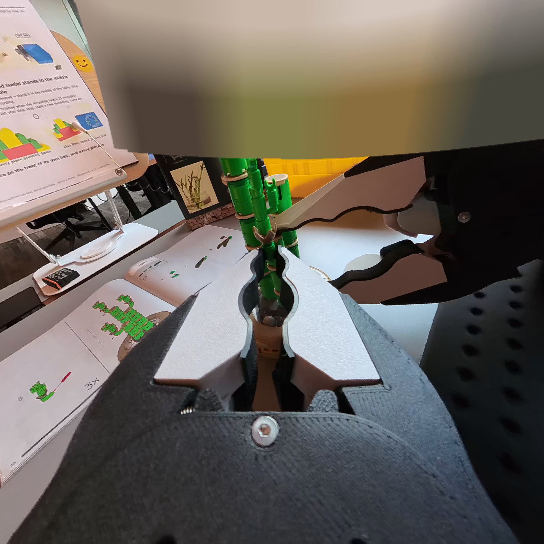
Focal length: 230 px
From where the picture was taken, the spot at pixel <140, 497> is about 4.1 centimetres away.
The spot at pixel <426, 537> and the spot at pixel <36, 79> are 59.3 centimetres apart.
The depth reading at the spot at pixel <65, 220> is 226.4 centimetres.
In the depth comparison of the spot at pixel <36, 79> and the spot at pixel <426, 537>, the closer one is the spot at pixel <426, 537>.
